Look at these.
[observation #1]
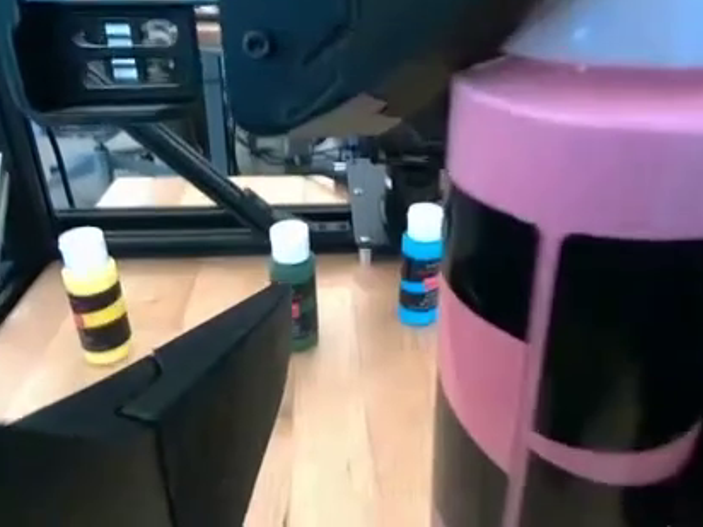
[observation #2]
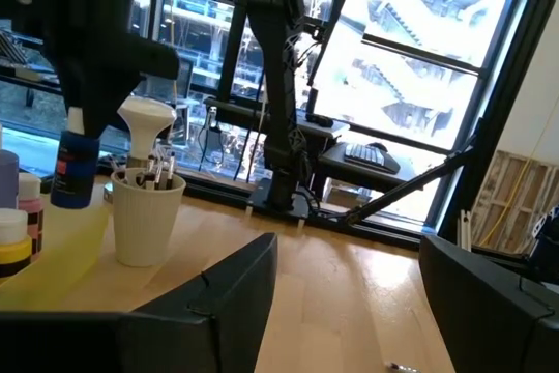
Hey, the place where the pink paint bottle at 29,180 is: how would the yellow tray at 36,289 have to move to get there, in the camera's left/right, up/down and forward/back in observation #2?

0.046 m to the left, 0.096 m up and 0.046 m forward.

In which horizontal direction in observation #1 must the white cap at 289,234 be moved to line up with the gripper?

Right.

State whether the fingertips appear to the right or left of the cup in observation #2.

Right.

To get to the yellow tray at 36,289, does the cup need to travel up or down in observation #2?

Down.

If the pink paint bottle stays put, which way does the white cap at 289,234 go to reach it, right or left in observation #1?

Right.

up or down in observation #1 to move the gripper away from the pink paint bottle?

Down.

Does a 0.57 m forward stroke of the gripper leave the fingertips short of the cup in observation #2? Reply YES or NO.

NO.

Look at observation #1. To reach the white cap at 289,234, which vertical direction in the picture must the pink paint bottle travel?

Down.

